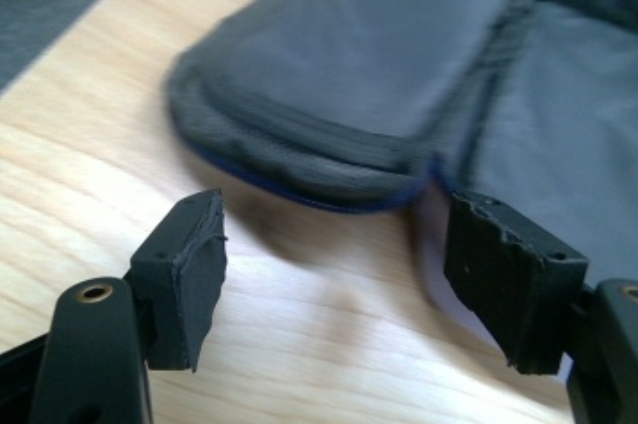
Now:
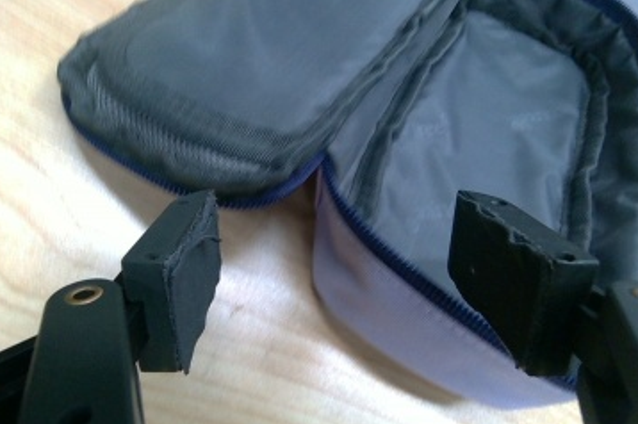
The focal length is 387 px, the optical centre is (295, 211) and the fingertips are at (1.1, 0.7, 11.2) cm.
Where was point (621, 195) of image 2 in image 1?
out of view
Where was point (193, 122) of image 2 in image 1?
[303, 131]
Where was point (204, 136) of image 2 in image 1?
[316, 144]
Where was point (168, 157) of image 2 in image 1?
[285, 167]
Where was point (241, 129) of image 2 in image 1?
[351, 135]
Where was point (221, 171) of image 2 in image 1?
[343, 178]
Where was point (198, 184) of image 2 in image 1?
[321, 192]
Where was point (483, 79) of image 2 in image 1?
[562, 69]
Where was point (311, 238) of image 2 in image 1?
[414, 238]
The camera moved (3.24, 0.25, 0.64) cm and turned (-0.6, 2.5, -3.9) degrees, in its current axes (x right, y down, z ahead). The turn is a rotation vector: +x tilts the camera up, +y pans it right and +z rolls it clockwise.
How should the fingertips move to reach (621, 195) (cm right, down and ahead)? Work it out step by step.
In image 1: out of view, so can't triangulate
Depth by eye ≈ 19.0 cm
Right of the camera ≈ 16.2 cm
Down from the camera ≈ -0.8 cm
Offset = (right, down, depth) - fingertips = (16.2, -0.8, 19.0) - (1.1, 0.7, 11.2) = (15.1, -1.5, 7.8) cm
Is that point where the fingertips would close? no
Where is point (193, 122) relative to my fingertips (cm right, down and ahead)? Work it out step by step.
In image 1: (303, 131)
Lens distortion: small
Corrected for the turn = (303, 131) rotated by (0.6, -2.5, 3.9) degrees = (292, 127)
Parallax in x = 292 - 193 = 99 px
Pixels from centre = 292 - 295 = -3 px
Depth = (focal length · move right - pixels from centre · move ahead) / parallax = (387 · 3.24 - (-3) · 0.64) / 99 = (1253.88 - (-1.92)) / 99 = 1255.8 / 99 = 12.7 cm
Right of the camera = (x - centre x) · depth / focal length = (193 - 295) · 12.7 / 387 = -3.3 cm
Down from the camera = (y - centre y) · depth / focal length = (122 - 211) · 12.7 / 387 = -2.9 cm
Offset = (right, down, depth) - fingertips = (-3.3, -2.9, 12.7) - (1.1, 0.7, 11.2) = (-4.4, -3.6, 1.5) cm
Is that point where the fingertips would close? no
